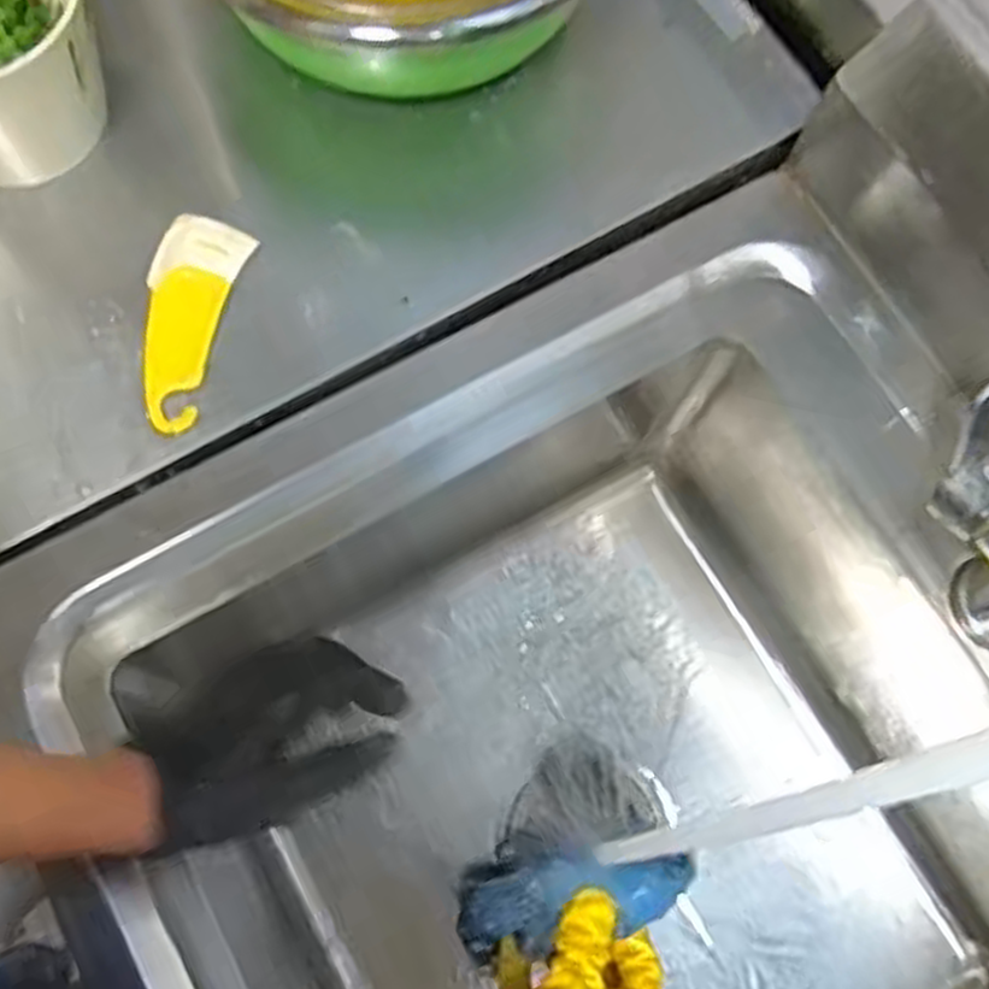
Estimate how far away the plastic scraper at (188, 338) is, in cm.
53.5
